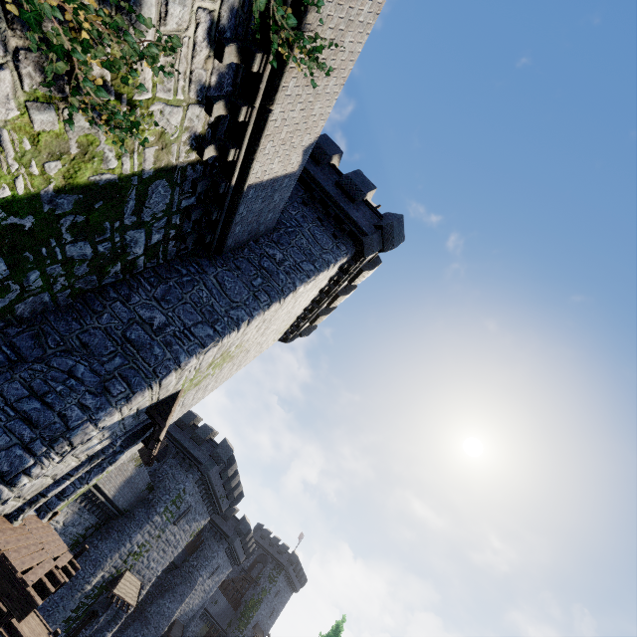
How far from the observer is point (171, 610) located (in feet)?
119

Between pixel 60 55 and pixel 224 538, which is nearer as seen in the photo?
pixel 60 55

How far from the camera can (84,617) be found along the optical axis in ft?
85.2

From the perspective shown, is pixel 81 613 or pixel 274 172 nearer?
pixel 274 172

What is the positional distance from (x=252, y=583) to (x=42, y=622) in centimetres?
5769

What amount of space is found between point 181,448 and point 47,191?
30115 millimetres

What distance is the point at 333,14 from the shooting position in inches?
241

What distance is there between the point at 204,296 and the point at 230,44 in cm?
631

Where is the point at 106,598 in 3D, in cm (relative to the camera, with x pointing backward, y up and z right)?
(-2628, -2312, -1745)

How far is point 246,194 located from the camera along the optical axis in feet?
29.6

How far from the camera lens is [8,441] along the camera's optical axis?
20.3 feet

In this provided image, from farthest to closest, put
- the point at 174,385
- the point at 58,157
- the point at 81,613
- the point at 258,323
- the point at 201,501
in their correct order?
1. the point at 201,501
2. the point at 81,613
3. the point at 258,323
4. the point at 174,385
5. the point at 58,157

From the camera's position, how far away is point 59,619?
21719 mm

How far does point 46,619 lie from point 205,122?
1256 inches

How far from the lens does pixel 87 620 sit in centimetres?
2580

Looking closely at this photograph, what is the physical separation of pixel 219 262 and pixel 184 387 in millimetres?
4561

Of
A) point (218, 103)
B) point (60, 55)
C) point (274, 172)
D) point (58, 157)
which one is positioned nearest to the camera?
point (60, 55)

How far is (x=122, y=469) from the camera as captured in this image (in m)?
20.7

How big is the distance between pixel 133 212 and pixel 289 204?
24.7ft

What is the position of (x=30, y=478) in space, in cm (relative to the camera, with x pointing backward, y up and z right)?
(-662, -332, -599)

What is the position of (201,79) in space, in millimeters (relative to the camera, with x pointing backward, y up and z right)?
(-5797, 4357, -2129)

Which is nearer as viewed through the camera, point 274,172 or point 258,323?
point 274,172

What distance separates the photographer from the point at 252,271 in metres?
11.2
